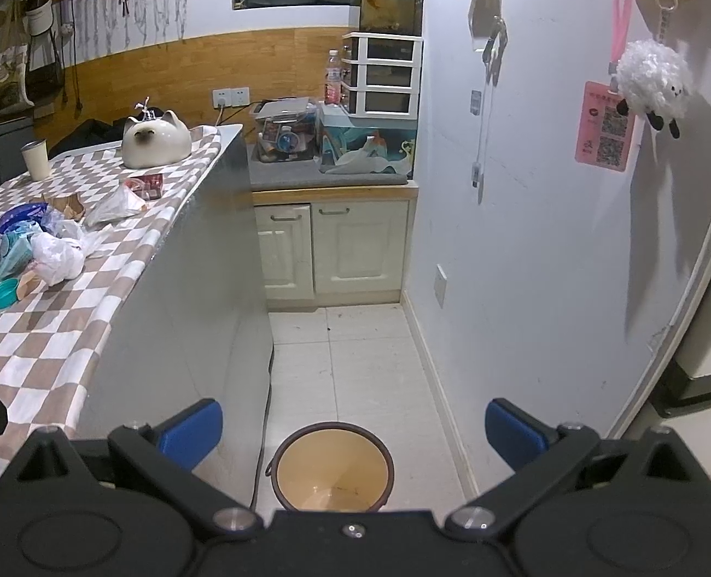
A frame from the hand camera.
- Which one is closer up, the spot at pixel (378,416) or the bucket at (332,472)? Reply in plain English.
- Of the spot at pixel (378,416) and the bucket at (332,472), the camera is closer to the bucket at (332,472).
- Estimate the distance between the camera and the spot at pixel (180,1). In millimetres, please. Roughly is fine. Reply in plain English.
- The range from the camera to the spot at pixel (180,1) is 1374 mm.
- camera to the spot at pixel (593,448) distance pls
In millimetres, please. Roughly is fine. Reply in plain English.
- The spot at pixel (593,448) is at a depth of 73 mm.
